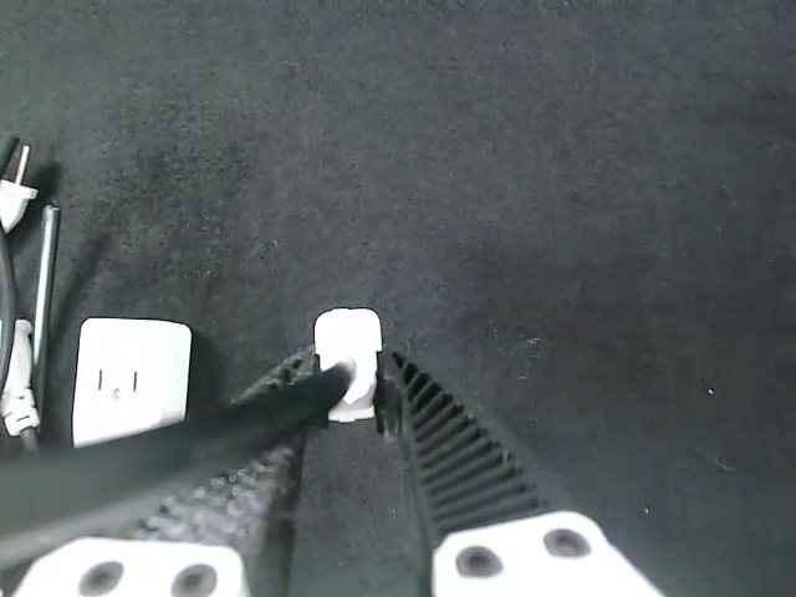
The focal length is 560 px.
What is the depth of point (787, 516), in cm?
16.4
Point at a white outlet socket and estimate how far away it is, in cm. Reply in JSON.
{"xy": [131, 379], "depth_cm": 17.7}
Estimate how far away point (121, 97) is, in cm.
21.7
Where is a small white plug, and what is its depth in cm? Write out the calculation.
Position in the image: (346, 353)
Endpoints: (345, 307), (354, 420)
Size in pixels = sqrt((354 - 345)^2 + (420 - 307)^2) = 113 px
Physical size ≈ 2.5 cm
Distance from the camera = focal length * physical size / size in pixels = 560 * 2.5 / 113 = 12.4 cm
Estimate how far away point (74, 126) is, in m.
0.22
